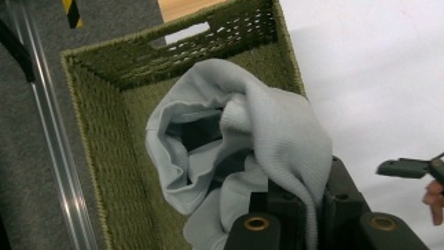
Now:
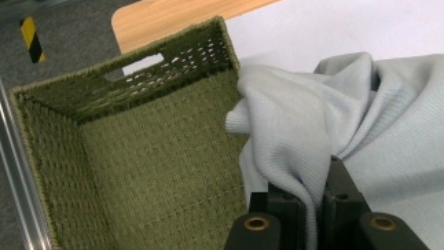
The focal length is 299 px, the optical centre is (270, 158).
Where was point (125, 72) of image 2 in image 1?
[168, 40]
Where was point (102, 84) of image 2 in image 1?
[146, 51]
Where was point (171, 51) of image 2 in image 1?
[218, 20]
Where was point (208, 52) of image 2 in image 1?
[254, 24]
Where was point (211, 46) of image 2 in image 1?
[257, 16]
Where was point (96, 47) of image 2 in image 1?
[131, 15]
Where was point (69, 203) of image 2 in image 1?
[112, 169]
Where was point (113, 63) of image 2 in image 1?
[160, 30]
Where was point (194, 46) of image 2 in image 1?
[241, 15]
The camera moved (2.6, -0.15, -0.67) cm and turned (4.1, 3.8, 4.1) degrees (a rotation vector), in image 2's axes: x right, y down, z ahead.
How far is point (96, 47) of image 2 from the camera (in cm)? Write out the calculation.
Same point in image 1: (131, 15)
Lens distortion: small
Without the rotation = (131, 15) rotated by (-4.1, -3.8, -4.1) degrees = (101, 47)
Parallax in x = 101 - 96 = 5 px, too small to triangulate
Estimated depth ≈ 111.5 cm
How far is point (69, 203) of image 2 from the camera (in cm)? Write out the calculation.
Same point in image 1: (112, 169)
Lens distortion: small
Without the rotation = (112, 169) rotated by (-4.1, -3.8, -4.1) degrees = (87, 204)
Parallax in x = 87 - 69 = 18 px
Pixels from centre = 87 - 270 = -183 px
Depth = (focal length × move right - pixels from centre × move ahead) / parallax = (299 × 2.6 - (-183) × (-0.67)) / 18 = (777.4 - 122.61) / 18 = 654.79 / 18 = 36.4 cm
